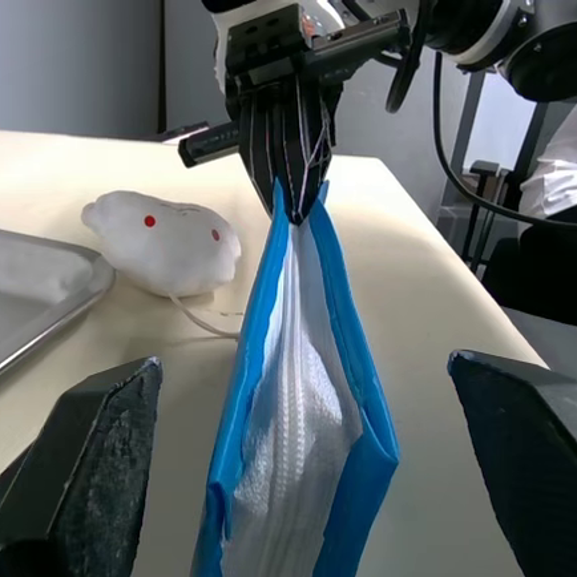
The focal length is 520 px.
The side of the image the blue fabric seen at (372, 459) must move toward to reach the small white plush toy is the left.
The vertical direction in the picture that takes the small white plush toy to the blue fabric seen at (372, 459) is down.
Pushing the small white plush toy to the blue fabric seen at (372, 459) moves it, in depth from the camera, closer
